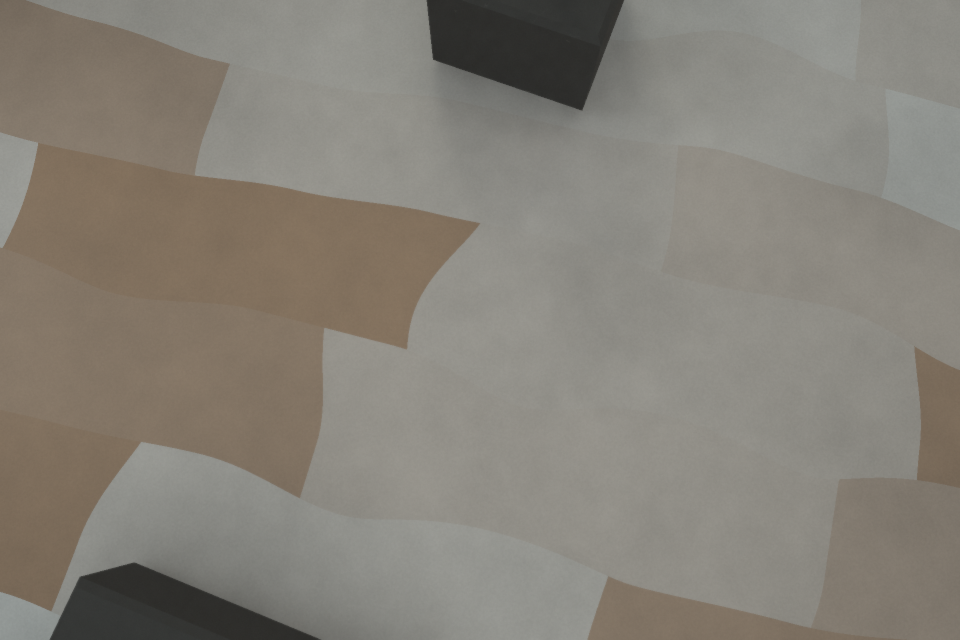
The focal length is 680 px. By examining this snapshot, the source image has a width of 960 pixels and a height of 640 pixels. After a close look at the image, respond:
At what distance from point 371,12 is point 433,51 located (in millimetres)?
33

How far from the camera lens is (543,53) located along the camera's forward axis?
22.0cm

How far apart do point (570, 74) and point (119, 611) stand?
206 millimetres

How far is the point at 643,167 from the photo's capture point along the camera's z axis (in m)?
0.241

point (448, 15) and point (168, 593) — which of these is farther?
point (448, 15)

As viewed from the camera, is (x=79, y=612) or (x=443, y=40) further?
(x=443, y=40)

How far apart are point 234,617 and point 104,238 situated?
5.26 inches

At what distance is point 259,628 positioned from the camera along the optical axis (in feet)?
0.635

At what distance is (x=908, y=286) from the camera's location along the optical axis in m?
0.231

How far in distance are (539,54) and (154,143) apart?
13.9cm

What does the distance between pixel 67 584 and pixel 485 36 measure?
21.7 cm

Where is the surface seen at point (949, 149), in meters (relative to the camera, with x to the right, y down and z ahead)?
(0.168, -0.061, 0.243)

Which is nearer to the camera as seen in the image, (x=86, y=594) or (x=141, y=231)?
(x=86, y=594)

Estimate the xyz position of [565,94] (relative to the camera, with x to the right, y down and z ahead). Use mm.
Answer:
(30, -79, 237)

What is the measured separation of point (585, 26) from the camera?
0.675 ft

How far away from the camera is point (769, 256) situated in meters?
0.234

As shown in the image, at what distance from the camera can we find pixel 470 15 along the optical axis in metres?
0.215

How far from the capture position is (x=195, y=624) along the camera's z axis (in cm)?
17.8

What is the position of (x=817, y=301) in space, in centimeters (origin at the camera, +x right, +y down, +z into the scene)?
(11.4, -0.6, 23.0)

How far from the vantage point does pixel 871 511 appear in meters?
0.215

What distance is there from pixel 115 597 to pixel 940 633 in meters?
0.239
